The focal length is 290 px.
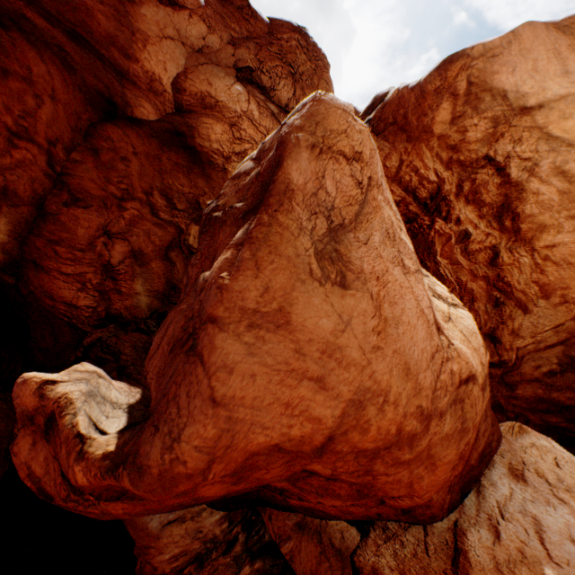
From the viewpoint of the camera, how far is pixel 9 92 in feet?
34.5

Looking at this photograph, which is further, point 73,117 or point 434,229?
point 434,229

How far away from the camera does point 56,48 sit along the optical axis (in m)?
11.3

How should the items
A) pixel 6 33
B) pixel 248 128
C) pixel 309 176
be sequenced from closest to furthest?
pixel 309 176 → pixel 6 33 → pixel 248 128

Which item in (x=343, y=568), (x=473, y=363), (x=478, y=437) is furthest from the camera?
(x=343, y=568)

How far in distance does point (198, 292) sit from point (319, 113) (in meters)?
4.16

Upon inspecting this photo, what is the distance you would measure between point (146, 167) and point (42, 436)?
1094cm

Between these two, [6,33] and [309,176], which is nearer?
[309,176]

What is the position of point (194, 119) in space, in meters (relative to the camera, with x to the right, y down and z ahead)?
(-4.51, -8.13, 13.95)

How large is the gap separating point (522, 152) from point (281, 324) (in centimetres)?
1573

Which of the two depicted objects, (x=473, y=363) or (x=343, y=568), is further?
(x=343, y=568)

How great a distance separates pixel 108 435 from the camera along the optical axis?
4809mm

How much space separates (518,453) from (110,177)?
16.8 meters

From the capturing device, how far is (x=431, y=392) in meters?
5.30

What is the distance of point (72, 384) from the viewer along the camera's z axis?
5.41 metres

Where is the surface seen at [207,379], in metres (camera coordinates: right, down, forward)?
(-1.02, 1.17, 3.64)

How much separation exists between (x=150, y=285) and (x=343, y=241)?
10.8 meters

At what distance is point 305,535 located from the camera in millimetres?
9672

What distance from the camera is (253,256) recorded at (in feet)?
14.1

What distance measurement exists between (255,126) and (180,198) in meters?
5.73

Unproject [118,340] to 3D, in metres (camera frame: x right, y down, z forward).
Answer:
(-5.61, 1.77, 9.53)

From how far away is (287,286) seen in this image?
4.27 m

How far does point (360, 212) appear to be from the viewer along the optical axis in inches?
225
